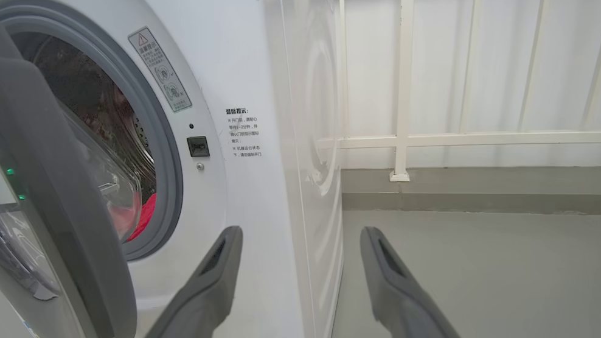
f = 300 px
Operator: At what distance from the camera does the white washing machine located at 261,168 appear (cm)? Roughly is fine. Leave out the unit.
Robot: 29
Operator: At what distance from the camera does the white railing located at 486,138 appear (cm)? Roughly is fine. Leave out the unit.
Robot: 112
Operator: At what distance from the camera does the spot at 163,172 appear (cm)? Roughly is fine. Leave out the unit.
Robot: 34
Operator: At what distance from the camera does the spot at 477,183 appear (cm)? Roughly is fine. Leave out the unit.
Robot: 114
